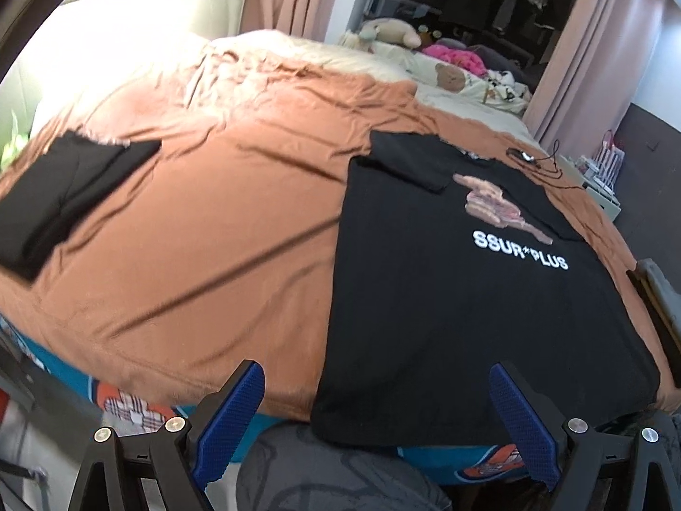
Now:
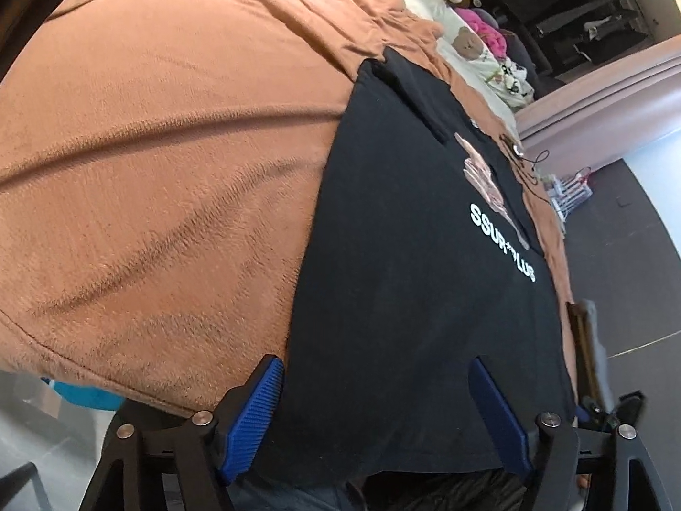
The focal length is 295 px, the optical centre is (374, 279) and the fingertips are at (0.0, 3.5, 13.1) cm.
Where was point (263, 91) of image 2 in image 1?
[280, 225]
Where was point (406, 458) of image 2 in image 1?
[439, 430]
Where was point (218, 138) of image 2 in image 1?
[260, 268]
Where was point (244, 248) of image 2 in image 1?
[288, 329]
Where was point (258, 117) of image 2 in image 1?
[282, 246]
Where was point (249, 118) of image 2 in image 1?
[276, 249]
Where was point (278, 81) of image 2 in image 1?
[288, 214]
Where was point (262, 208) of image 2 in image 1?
[294, 304]
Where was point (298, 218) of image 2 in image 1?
[321, 304]
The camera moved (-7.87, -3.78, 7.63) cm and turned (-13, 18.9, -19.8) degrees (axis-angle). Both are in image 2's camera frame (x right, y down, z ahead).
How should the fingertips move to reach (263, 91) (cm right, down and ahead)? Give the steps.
Match in image 1: (280, 225)
Lens distortion: too large to triangulate
Depth by eye ≈ 16.4 cm
Right of the camera ≈ -7.7 cm
Down from the camera ≈ -13.1 cm
Offset = (right, down, depth) − fingertips = (-7.7, -13.1, 16.4) − (0.0, 3.5, 13.1) = (-7.7, -16.6, 3.3) cm
Between the fingers? no
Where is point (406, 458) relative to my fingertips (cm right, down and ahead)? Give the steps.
Match in image 1: (439, 430)
Lens distortion: large, but it has little effect on this depth
With the camera's turn undone = (439, 430) rotated by (13, -18.9, 19.8) degrees = (301, 350)
Shift in y = 350 − 458 = -108 px
Pixels from centre = 350 − 279 = 71 px
Depth = (focal length × move down − pixels from centre × move ahead) / shift = (295 × (-3.78) − 71 × 7.63) / (-108) = (-1115.1 − 541.73) / (-108) = -1656.83 / (-108) = 15.3 cm
Right of the camera ≈ 2.0 cm
Down from the camera ≈ 10.7 cm
Offset = (right, down, depth) − fingertips = (2.0, 10.7, 15.3) − (0.0, 3.5, 13.1) = (2.0, 7.2, 2.2) cm
Between the fingers? no
